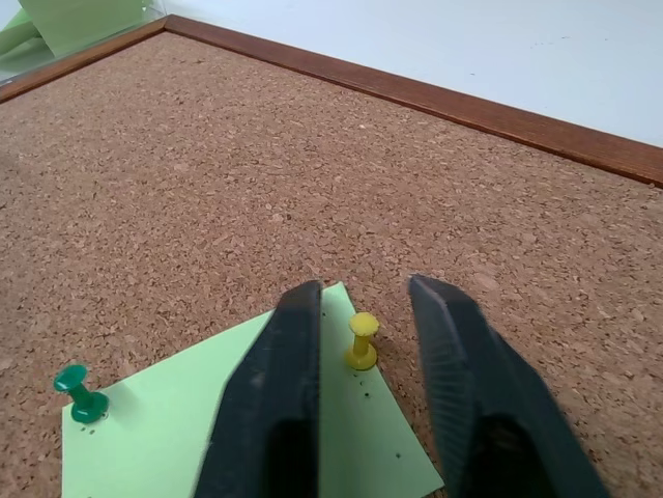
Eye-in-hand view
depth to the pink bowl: No pink bowl visible
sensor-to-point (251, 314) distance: 111mm
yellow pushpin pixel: (362, 339)
